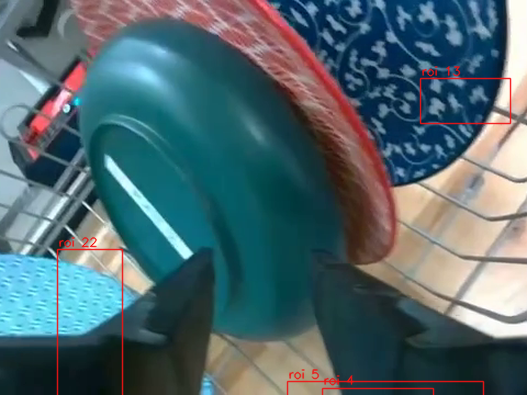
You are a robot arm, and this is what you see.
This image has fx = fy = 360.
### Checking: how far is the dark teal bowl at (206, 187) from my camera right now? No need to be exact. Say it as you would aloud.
One hundred forty-one millimetres.

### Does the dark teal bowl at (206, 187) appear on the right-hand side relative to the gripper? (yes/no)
No.

